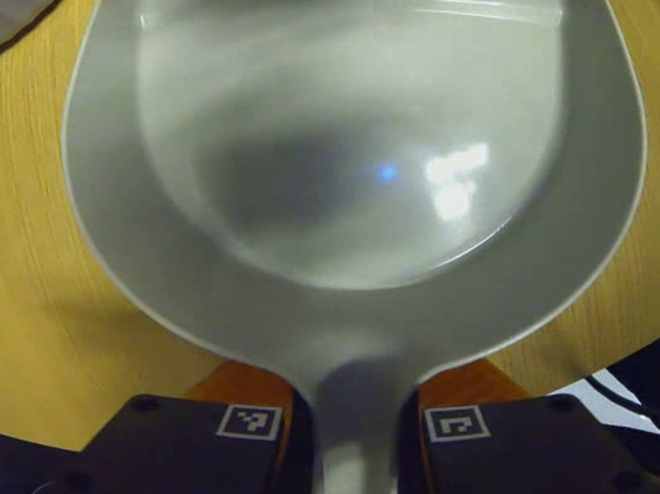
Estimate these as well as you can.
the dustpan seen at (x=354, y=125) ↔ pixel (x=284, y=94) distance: 0.028 metres
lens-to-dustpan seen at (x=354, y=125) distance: 0.128 metres
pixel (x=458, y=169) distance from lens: 0.129 metres
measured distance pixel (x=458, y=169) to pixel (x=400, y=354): 0.072 metres
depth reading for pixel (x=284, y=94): 0.127 metres
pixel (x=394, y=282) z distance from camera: 0.134 metres
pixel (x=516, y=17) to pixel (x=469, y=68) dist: 0.035 metres
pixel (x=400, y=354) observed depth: 0.111 metres
